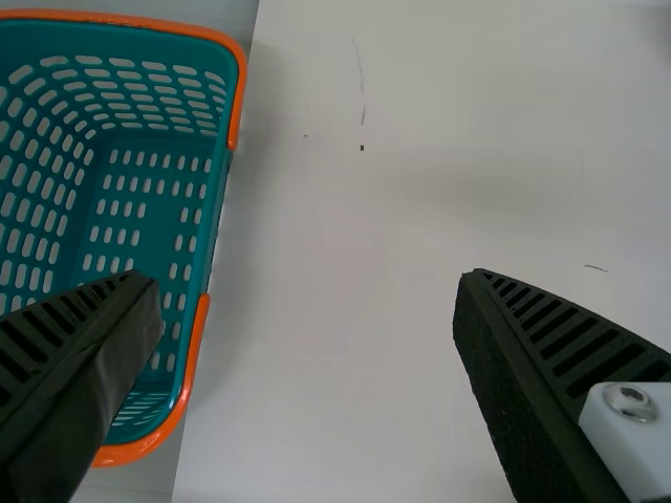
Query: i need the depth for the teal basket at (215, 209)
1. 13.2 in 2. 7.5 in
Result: 1. 13.2 in
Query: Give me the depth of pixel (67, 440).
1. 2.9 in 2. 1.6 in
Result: 1. 2.9 in
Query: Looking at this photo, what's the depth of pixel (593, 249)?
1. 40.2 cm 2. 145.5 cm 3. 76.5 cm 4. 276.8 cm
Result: 1. 40.2 cm
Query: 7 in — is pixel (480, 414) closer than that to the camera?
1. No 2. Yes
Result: 1. No
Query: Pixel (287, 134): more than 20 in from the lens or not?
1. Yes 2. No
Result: 2. No
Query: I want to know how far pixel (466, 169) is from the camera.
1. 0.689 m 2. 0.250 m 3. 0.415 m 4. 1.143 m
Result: 3. 0.415 m
